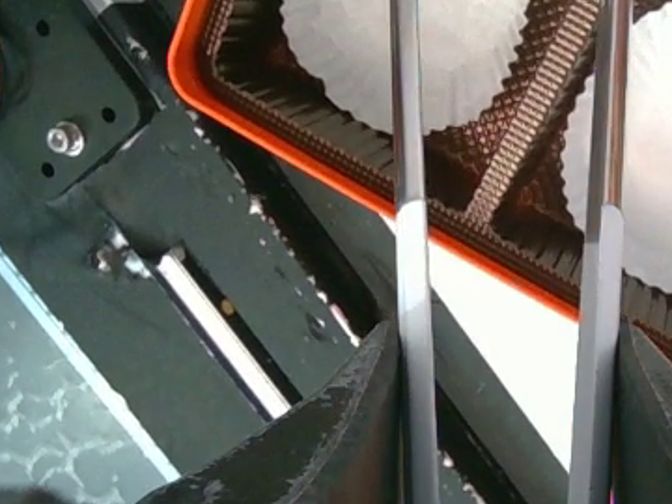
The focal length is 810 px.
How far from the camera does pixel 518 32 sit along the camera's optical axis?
0.247 metres

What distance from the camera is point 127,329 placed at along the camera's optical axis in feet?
1.241

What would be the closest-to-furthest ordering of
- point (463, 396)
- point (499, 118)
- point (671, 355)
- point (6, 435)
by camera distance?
point (671, 355) → point (499, 118) → point (463, 396) → point (6, 435)

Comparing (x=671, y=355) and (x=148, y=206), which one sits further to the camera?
(x=148, y=206)

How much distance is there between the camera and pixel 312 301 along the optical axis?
1.115 feet

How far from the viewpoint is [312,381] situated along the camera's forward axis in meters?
0.353

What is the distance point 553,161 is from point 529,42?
0.138 feet

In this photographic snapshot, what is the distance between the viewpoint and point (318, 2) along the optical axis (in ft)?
0.904

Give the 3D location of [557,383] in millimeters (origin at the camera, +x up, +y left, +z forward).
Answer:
(-53, -87, 310)

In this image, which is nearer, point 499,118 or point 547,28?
point 547,28

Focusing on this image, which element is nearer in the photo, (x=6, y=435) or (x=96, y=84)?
(x=96, y=84)

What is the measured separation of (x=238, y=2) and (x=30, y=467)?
271 millimetres

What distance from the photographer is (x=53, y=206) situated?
373 millimetres

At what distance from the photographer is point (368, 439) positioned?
0.306 feet

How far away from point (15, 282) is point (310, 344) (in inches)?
5.52

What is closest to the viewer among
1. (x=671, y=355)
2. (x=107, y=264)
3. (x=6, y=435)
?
(x=671, y=355)

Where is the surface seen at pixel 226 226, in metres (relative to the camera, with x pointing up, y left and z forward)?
(0.010, 0.042, 0.345)

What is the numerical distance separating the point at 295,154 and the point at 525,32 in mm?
82

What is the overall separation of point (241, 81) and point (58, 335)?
0.176 metres

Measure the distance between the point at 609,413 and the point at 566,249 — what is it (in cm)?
15.2

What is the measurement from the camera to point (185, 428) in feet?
1.260

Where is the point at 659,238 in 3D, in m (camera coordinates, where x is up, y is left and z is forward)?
(0.005, -0.111, 0.262)

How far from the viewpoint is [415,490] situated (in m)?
0.119
